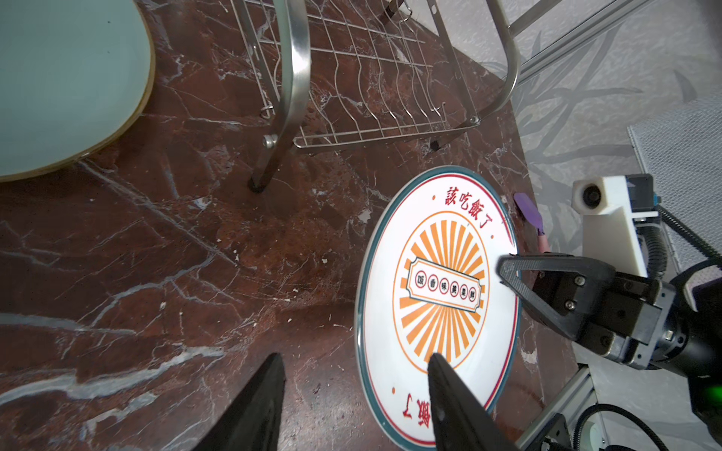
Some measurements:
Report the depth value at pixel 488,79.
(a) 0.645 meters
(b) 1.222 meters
a

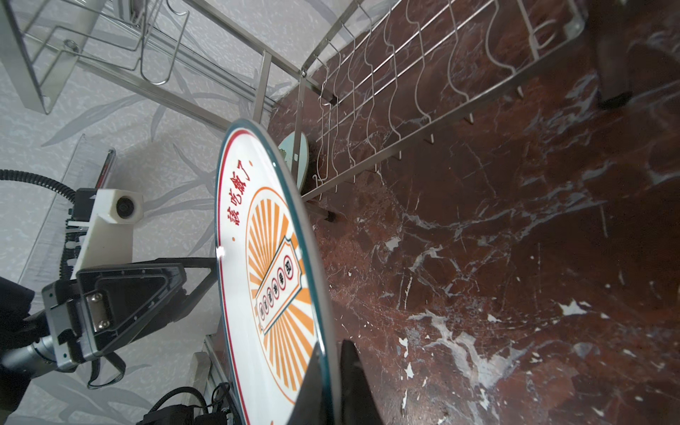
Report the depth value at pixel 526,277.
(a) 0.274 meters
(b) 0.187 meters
b

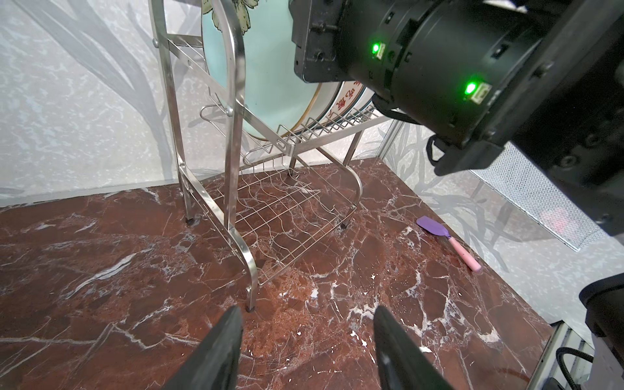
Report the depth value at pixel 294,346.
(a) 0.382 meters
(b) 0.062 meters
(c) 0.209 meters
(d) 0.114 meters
a

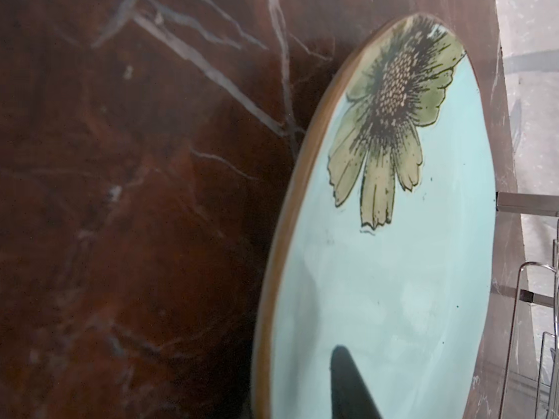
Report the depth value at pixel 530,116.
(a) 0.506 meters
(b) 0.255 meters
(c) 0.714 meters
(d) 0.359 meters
d

